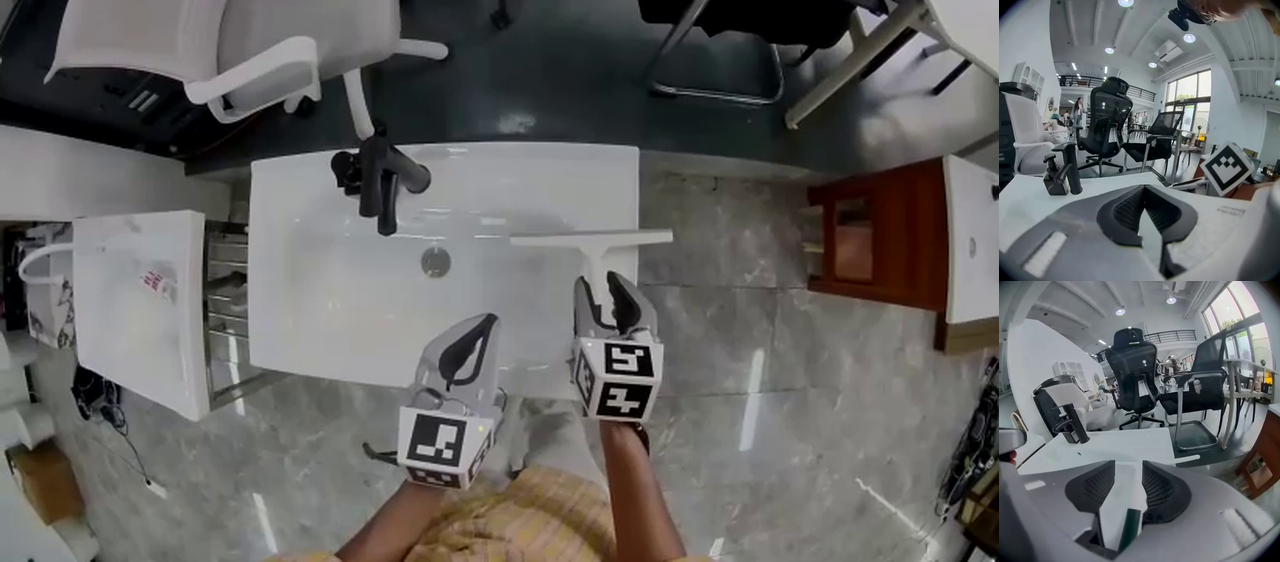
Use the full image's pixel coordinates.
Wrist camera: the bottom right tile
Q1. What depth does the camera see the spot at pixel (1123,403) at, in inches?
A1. 33.4

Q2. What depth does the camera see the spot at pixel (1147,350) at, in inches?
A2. 24.5

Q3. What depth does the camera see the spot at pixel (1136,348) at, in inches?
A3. 22.9

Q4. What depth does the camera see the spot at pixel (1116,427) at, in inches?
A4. 48.4

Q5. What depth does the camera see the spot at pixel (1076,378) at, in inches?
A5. 38.5

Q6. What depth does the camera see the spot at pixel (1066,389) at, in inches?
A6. 26.6

